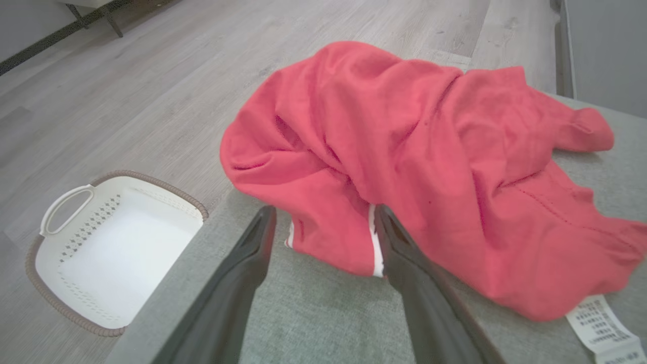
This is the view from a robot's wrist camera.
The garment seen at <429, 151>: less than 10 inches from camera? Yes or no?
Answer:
yes
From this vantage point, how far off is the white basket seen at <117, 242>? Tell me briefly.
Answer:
Close to 19.5 inches.
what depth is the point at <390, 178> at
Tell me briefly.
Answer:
The point at <390, 178> sits about 5.4 inches away.
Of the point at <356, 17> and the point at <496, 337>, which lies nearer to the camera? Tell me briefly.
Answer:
Going with the point at <496, 337>.
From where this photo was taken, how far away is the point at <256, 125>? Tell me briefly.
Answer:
About 7.0 inches.
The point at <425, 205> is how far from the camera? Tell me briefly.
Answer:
About 5.2 inches from the camera.
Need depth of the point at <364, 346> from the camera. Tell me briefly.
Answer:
It's about 5.0 inches away.
